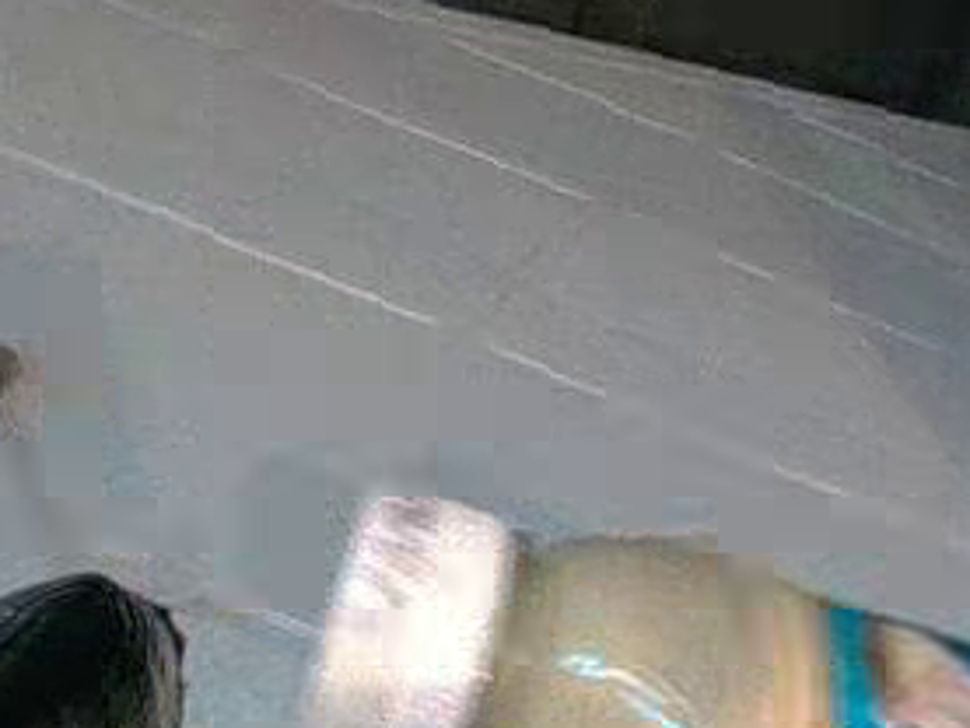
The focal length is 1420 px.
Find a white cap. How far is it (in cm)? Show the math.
Pixel: (421, 596)
Edge pixels: (323, 626), (488, 674)
Size in pixels = √((488 − 323)² + (674 − 626)²) = 172 px
Physical size ≈ 2.0 cm
Depth = focal length × physical size ÷ size in pixels = 1420 × 2.0 ÷ 172 = 16.5 cm
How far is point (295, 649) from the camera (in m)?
0.211
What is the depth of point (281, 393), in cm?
26.8
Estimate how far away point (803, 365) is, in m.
0.369
